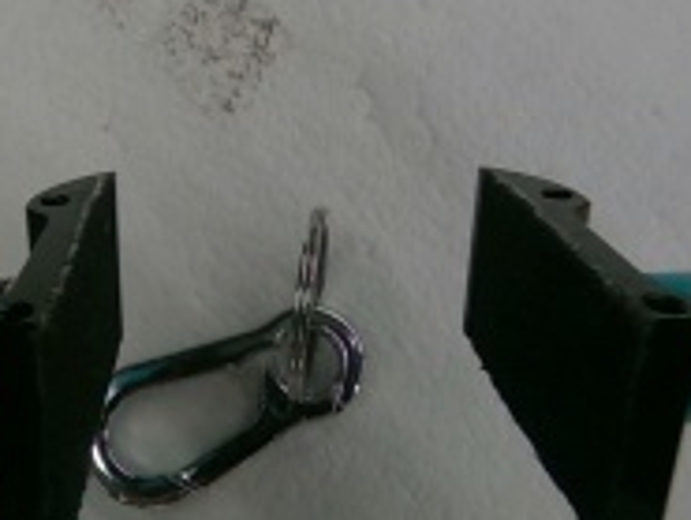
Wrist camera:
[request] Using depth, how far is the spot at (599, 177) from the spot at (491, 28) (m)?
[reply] approximately 0.034 meters
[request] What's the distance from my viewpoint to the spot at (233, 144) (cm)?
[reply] approximately 14.9 centimeters
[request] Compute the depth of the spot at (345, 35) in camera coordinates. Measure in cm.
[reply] approximately 15.5 centimeters
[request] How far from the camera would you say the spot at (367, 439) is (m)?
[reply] approximately 0.143 meters
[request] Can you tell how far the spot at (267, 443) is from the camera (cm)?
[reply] approximately 13.9 centimeters
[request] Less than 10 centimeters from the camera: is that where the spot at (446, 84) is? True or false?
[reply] false
